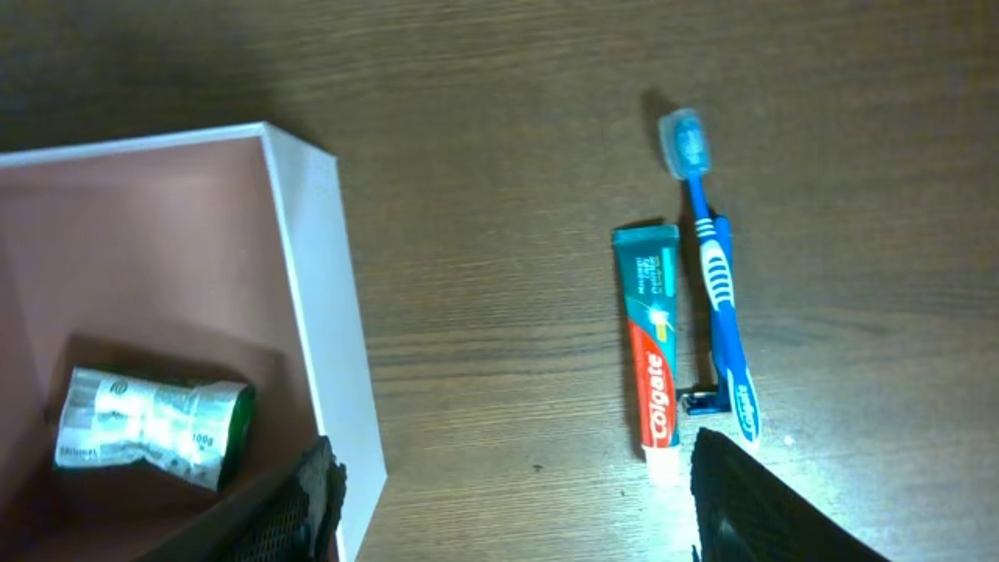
### Splitting the image down the middle, would the left piece hold more or less of the blue toothbrush at pixel [681, 131] than the right piece?
less

### Is the blue toothbrush at pixel [681, 131] lost if only the right half of the frame is kept?
no

### Sweeping your gaze down the frame from its upper edge, which would you notice first, the toothpaste tube at pixel [647, 244] or the blue toothbrush at pixel [681, 131]?
the blue toothbrush

